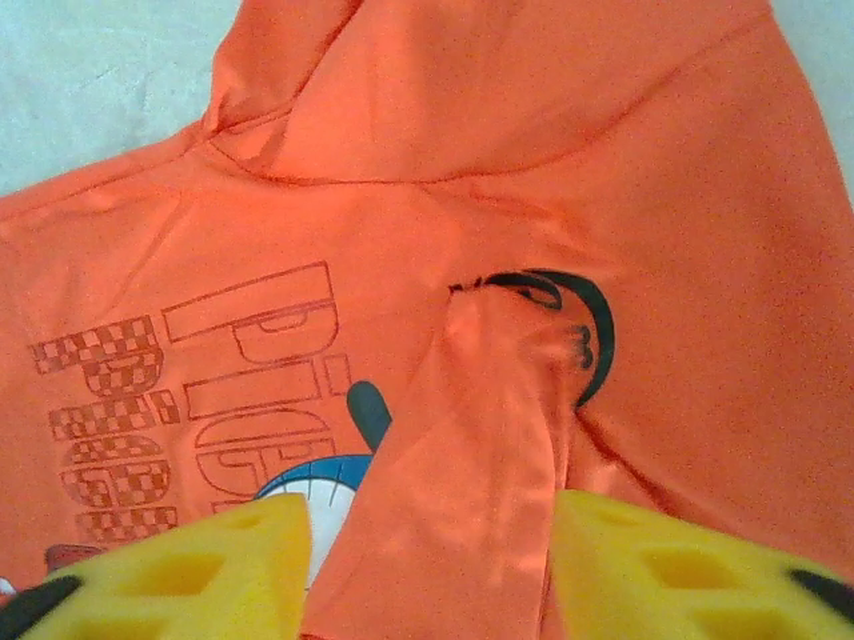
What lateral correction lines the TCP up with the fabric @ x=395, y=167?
left by 1.1 centimeters
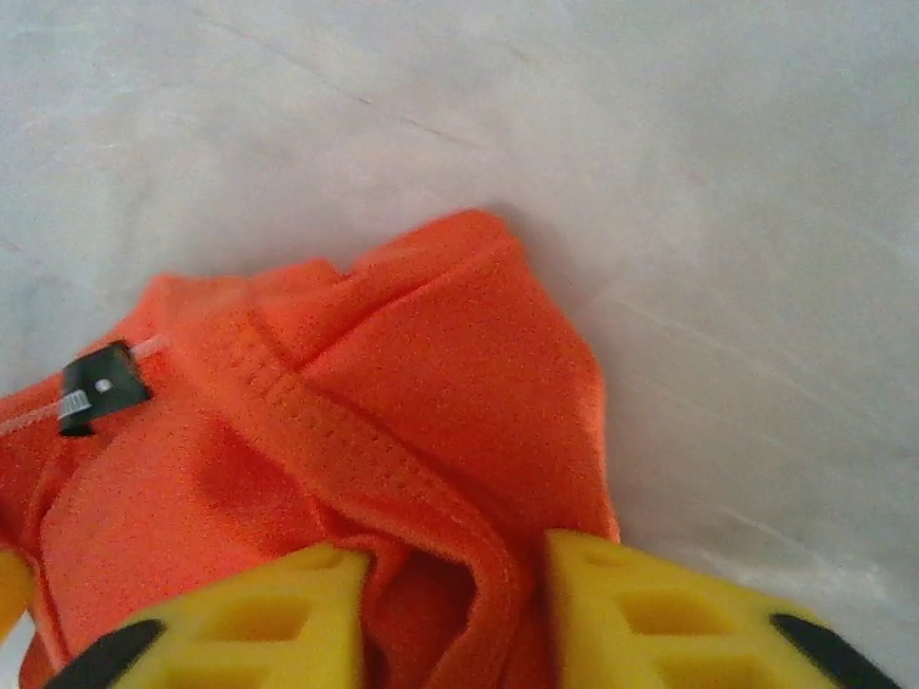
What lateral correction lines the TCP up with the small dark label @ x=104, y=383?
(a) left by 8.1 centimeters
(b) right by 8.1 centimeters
a
